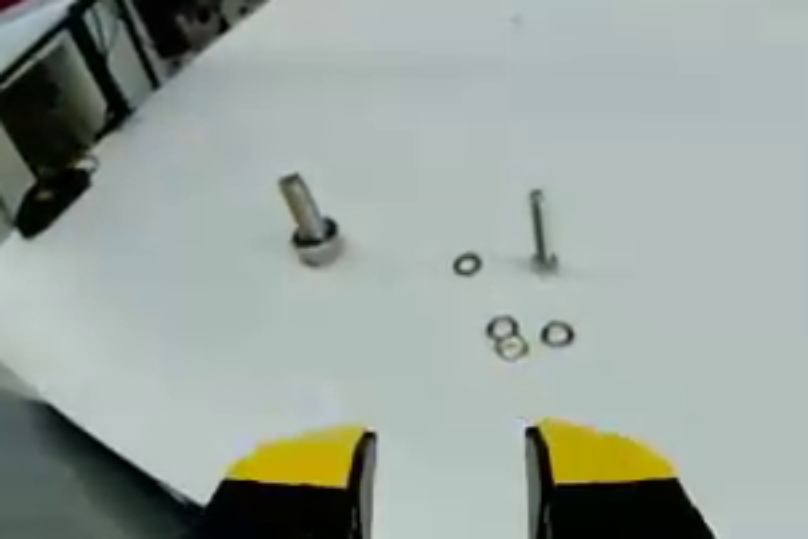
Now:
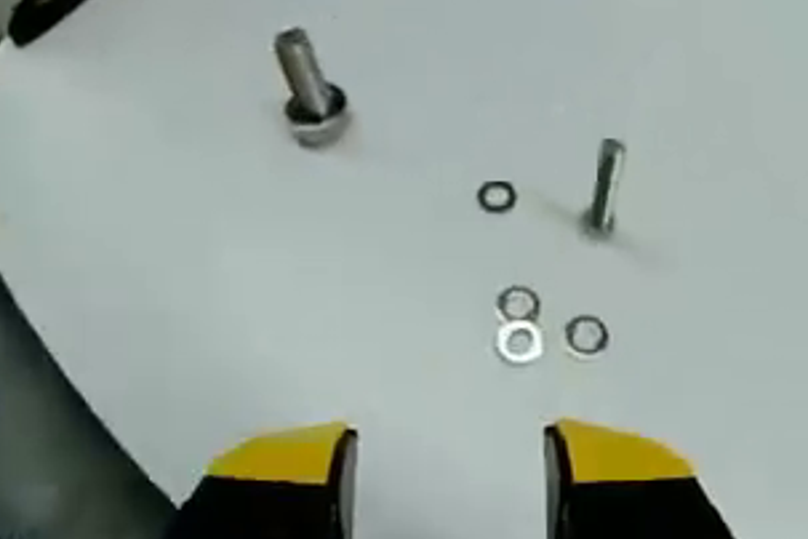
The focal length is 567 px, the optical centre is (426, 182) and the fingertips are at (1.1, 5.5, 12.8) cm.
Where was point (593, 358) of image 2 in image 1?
[566, 348]
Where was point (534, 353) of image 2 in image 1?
[521, 355]
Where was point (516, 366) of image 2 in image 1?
[509, 366]
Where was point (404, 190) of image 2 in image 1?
[392, 280]
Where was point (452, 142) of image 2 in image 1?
[424, 237]
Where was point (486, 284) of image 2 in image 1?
[472, 324]
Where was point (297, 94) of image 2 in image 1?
[301, 225]
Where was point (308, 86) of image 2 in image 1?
[308, 217]
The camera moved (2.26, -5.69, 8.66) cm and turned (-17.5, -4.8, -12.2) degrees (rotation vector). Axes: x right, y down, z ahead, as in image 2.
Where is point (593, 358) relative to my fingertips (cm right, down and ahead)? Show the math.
In image 1: (566, 348)
Lens distortion: small
Without the rotation = (566, 348) rotated by (17.5, 4.8, 12.2) degrees = (590, 203)
Shift in y = 203 - 358 = -155 px
Pixels from centre = 203 - 182 = 21 px
Depth = (focal length * move down - pixels from centre * move ahead) / shift = (567 * (-5.69) - 21 * 8.66) / (-155) = (-3226.23 - 181.86) / (-155) = -3408.09 / (-155) = 22.0 cm
Right of the camera: about 6.9 cm
Down from the camera: about 7.3 cm
Offset = (right, down, depth) - fingertips = (6.9, 7.3, 22.0) - (1.1, 5.5, 12.8) = (5.8, 1.8, 9.2) cm
Between the fingers? no
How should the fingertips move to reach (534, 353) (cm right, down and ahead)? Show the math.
In image 1: (521, 355)
Lens distortion: small
Without the rotation = (521, 355) rotated by (17.5, 4.8, 12.2) degrees = (545, 199)
Shift in y = 199 - 353 = -154 px
Pixels from centre = 199 - 182 = 17 px
Depth = (focal length * move down - pixels from centre * move ahead) / shift = (567 * (-5.69) - 17 * 8.66) / (-154) = (-3226.23 - 147.22) / (-154) = -3373.45 / (-154) = 21.9 cm
Right of the camera: about 4.4 cm
Down from the camera: about 6.9 cm
Offset = (right, down, depth) - fingertips = (4.4, 6.9, 21.9) - (1.1, 5.5, 12.8) = (3.3, 1.4, 9.1) cm
Between the fingers? no
